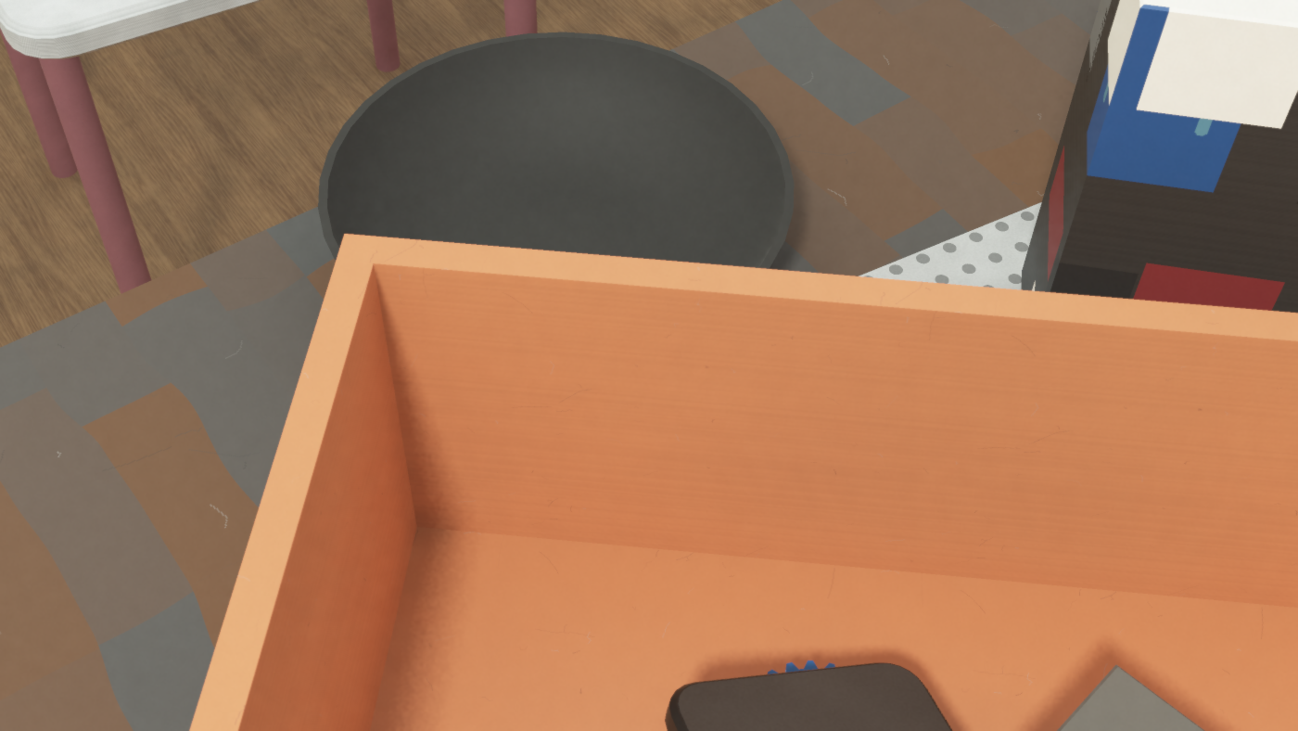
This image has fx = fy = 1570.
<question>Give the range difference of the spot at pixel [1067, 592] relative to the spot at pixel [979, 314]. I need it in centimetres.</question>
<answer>Roughly 8.6 centimetres</answer>
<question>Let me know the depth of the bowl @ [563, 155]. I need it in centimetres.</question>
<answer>Roughly 58.8 centimetres</answer>
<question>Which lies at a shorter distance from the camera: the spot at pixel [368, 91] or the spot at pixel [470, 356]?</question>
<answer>The spot at pixel [470, 356]</answer>
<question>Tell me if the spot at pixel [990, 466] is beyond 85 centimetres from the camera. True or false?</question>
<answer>False</answer>
